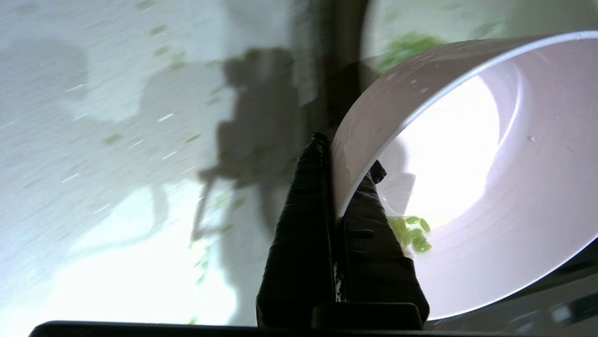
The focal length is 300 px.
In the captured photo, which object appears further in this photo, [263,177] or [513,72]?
[263,177]

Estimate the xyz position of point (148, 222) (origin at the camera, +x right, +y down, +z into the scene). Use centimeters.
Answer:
(-15.9, 5.6, 32.1)

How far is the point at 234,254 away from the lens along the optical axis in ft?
1.119

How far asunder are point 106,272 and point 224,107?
210mm

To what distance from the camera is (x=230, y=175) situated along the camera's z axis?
34.8cm

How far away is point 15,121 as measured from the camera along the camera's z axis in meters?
0.297

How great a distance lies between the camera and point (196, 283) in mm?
328

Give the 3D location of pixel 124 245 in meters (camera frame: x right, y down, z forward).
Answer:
(-0.180, 0.079, 0.313)

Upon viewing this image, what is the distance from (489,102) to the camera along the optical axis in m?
0.145

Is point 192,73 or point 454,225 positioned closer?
point 454,225

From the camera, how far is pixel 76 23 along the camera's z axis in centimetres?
32.0

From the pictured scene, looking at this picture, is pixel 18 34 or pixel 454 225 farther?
pixel 18 34

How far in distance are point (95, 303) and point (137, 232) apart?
0.253ft

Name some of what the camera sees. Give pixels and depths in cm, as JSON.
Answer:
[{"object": "bowl", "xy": [490, 187], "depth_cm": 16.8}]

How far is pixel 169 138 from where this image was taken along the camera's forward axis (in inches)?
13.25

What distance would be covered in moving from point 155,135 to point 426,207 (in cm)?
28.4

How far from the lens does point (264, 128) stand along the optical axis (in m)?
0.359

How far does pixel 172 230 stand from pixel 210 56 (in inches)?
7.73
